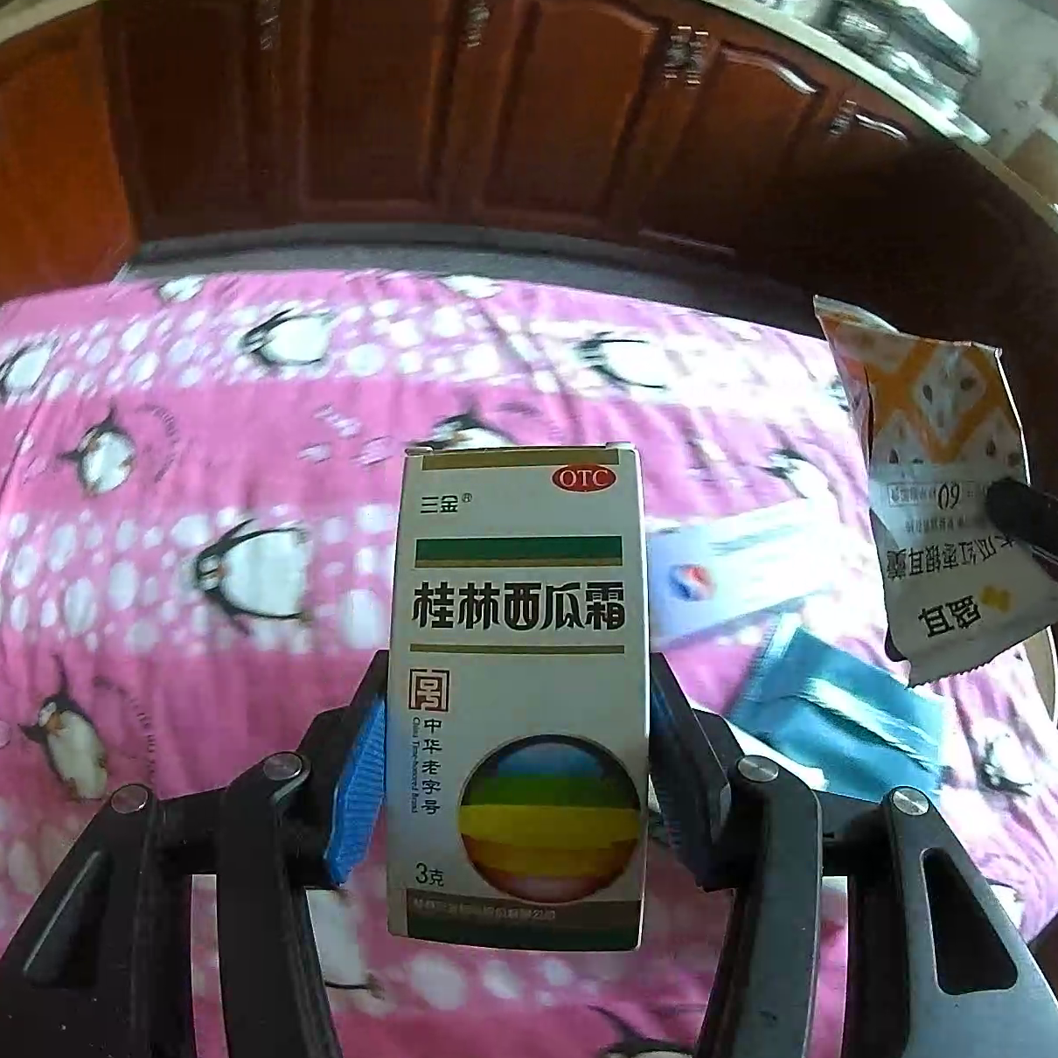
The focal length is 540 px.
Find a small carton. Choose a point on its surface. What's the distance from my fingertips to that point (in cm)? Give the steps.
Where the fingertips would meet: pixel (517, 679), depth: about 13.1 cm
Small carton: pixel (518, 615), depth: about 10.1 cm
Ahead = object depth - fingertip depth = 10.1 - 13.1 = -3.0 cm
Right of the fingertips: about 0.0 cm
Down from the fingertips: about -2.0 cm
Straight-line distance = sqrt(ahead^2 + right^2 + down^2) = sqrt((-3.0)^2 + 0.0^2 + (-2.0)^2) = 3.6 cm
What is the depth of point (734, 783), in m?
0.073
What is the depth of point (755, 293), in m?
1.334
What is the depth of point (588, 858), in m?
0.086
